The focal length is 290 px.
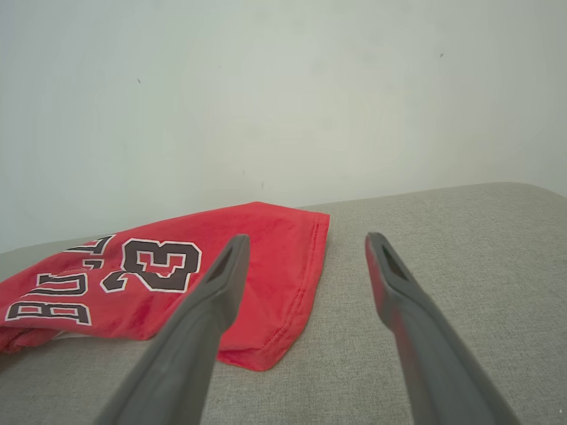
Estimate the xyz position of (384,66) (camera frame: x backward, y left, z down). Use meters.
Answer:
(-0.530, -0.186, -0.268)

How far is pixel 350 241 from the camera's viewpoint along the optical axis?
0.34 meters

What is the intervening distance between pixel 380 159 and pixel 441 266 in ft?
1.20

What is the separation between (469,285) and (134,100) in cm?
65.8

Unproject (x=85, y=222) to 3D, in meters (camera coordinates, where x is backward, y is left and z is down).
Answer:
(-0.734, 0.468, 0.026)

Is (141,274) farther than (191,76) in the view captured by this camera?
No

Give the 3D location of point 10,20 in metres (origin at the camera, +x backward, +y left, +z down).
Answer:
(-0.590, 0.512, -0.361)

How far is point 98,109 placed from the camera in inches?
24.86

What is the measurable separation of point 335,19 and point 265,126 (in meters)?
0.22

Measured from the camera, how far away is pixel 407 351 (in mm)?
67

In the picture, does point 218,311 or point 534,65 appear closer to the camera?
point 218,311

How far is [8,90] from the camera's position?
2.100 feet

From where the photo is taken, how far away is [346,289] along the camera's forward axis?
26.6 cm

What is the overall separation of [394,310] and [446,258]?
24.6 cm

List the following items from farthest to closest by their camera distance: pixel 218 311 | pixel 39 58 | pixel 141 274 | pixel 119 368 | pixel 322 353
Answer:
pixel 39 58, pixel 141 274, pixel 119 368, pixel 322 353, pixel 218 311

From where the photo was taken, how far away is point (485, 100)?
0.52 metres

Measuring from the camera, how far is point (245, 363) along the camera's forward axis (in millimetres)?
215

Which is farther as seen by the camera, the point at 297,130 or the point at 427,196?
the point at 297,130

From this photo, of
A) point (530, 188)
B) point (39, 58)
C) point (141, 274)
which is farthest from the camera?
point (39, 58)

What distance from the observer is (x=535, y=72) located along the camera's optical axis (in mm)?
489

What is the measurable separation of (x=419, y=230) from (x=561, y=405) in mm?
218

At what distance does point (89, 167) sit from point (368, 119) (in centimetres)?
60.6

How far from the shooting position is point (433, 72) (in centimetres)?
52.0
